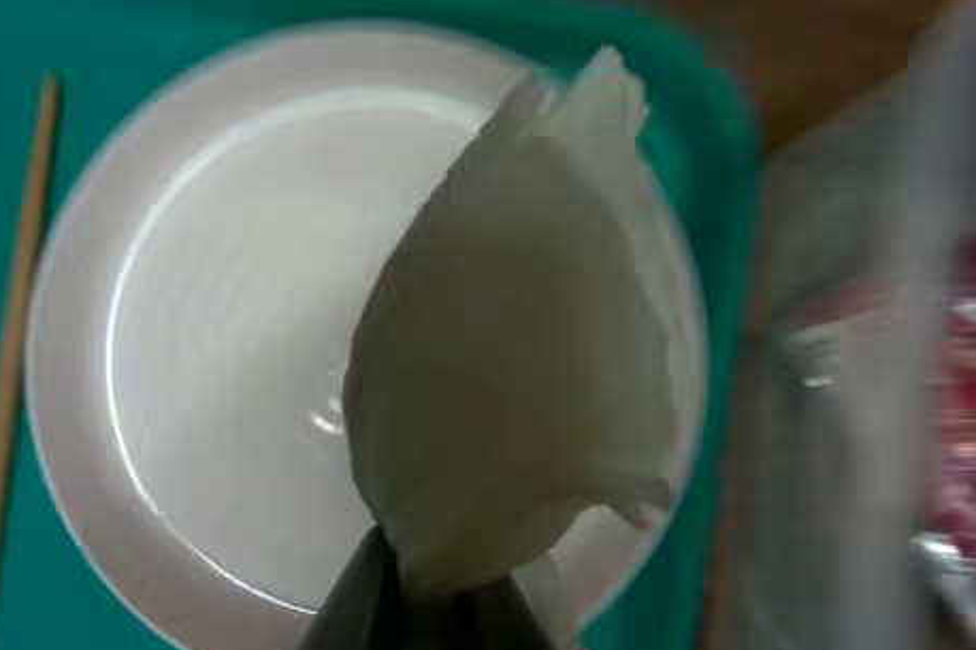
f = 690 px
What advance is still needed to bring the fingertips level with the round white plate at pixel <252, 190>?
Around 0.105 m forward.
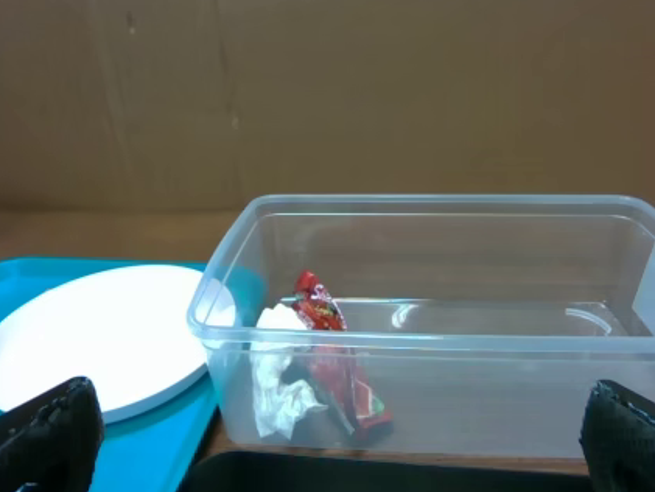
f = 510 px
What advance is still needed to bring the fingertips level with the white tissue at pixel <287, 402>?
Around 0.148 m forward.
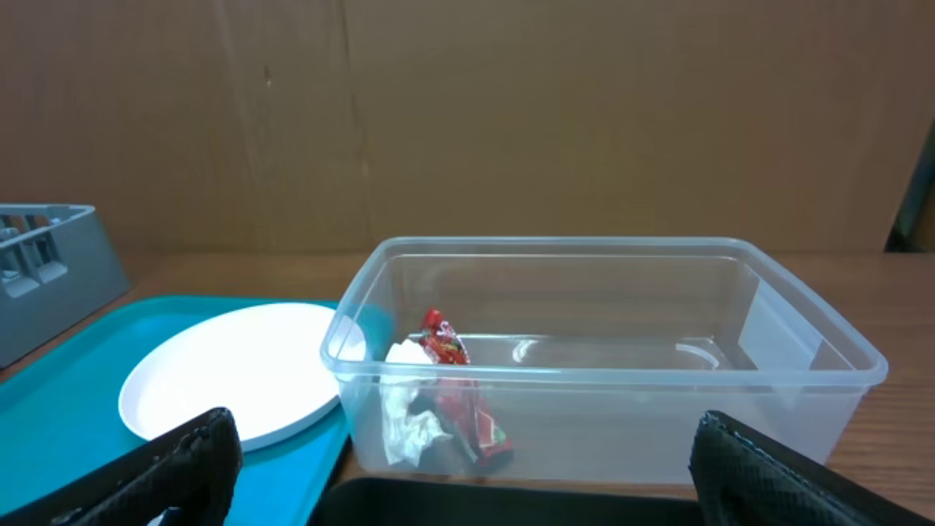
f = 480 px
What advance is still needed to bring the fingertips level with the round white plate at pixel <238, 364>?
Around 0.263 m forward.
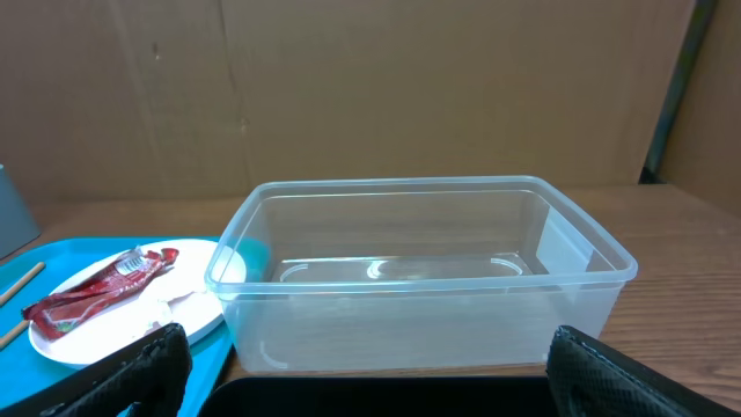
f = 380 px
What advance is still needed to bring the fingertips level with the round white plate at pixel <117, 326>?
Around 0.196 m forward.
